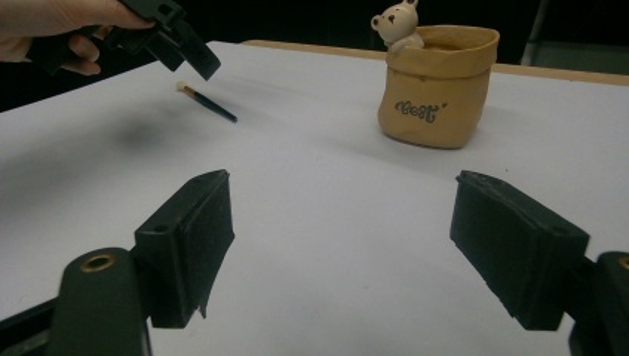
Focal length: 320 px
Prompt: How wide is the pouch at (433, 83) from the gripper's point of view? Reply in plain English.
Response: Looks like 7.4 cm.

Prompt: Can you tell how far the pouch at (433, 83) is from the camera? Reply in plain English.
Response: Somewhere near 22.5 cm.

